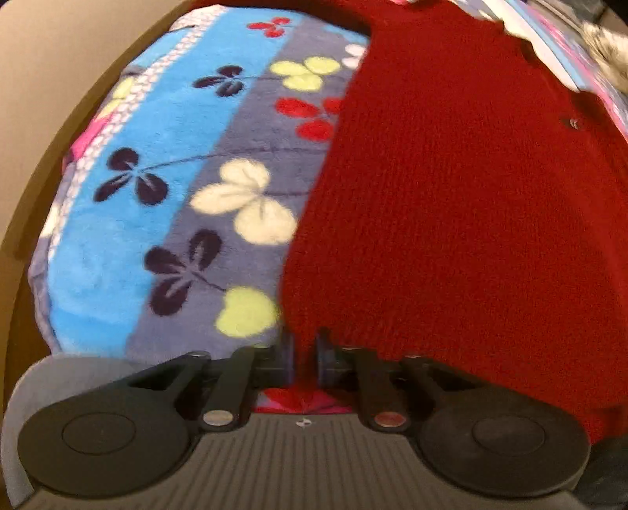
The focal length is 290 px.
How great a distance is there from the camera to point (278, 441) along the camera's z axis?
0.174 feet

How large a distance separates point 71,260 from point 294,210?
6.98 inches

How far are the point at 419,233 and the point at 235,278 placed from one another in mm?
116

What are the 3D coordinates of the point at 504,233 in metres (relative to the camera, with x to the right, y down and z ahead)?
(0.143, -0.021, 0.174)

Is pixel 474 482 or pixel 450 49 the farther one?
pixel 450 49

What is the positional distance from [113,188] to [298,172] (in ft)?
0.476

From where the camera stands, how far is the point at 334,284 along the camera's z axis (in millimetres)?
160

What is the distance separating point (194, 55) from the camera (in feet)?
0.797

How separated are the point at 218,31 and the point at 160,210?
10.20 inches

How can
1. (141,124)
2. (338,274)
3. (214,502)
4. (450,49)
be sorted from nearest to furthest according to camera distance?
1. (214,502)
2. (338,274)
3. (141,124)
4. (450,49)

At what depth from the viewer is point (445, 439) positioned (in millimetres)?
49

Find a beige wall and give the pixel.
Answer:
(47, 58)

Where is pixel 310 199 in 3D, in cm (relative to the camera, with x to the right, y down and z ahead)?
(0.3, -3.9, 17.7)

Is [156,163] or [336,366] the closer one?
[336,366]

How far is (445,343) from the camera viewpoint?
0.482 ft

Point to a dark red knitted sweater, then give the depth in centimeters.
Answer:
(470, 196), 18.2 centimeters

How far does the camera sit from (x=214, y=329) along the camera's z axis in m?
0.167

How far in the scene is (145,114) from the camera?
8.32 inches

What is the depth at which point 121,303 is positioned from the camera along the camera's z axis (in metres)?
0.166
